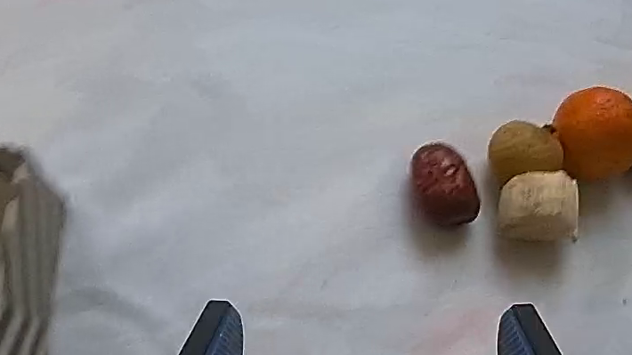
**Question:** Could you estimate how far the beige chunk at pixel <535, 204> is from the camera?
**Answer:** About 16.2 cm

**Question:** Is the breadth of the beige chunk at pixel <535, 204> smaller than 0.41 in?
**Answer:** No

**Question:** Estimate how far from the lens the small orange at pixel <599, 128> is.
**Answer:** About 17.2 cm

